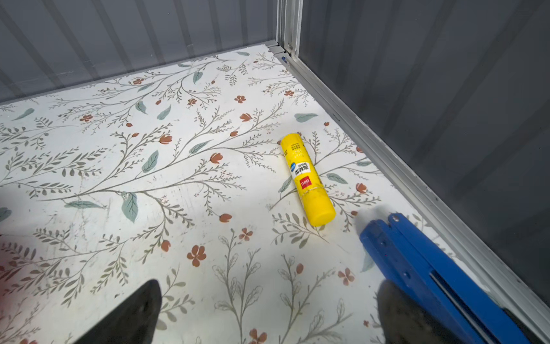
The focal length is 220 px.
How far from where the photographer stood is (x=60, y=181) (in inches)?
9.26

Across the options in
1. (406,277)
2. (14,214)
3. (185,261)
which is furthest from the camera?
(14,214)

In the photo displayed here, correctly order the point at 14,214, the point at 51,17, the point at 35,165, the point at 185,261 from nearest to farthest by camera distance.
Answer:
the point at 185,261 < the point at 14,214 < the point at 35,165 < the point at 51,17

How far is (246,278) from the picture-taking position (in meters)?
0.183

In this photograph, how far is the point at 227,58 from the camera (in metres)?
0.385

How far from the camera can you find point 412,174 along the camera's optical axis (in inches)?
11.46

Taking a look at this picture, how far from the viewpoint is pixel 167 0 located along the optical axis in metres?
0.345

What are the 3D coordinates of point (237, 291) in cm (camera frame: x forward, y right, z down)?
(17.7, -3.1, 9.1)

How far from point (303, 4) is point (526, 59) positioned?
342 mm

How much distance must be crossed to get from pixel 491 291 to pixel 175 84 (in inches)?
17.32

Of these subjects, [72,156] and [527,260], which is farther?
[72,156]

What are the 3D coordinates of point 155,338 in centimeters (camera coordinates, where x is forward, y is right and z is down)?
(15.9, -8.8, 11.4)

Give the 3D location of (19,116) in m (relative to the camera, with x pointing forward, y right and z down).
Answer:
(0.293, -0.357, -0.072)

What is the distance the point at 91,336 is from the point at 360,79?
1.220 ft

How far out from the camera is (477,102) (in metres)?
0.208

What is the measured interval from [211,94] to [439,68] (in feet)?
0.936

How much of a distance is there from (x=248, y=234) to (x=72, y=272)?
0.151 metres

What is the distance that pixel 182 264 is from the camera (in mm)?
189

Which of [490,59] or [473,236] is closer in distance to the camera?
[490,59]

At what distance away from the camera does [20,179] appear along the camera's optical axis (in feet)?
0.774

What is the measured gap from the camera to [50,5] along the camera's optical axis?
0.293 m

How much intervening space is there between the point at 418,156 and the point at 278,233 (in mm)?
212

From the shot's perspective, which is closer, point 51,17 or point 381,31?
point 381,31
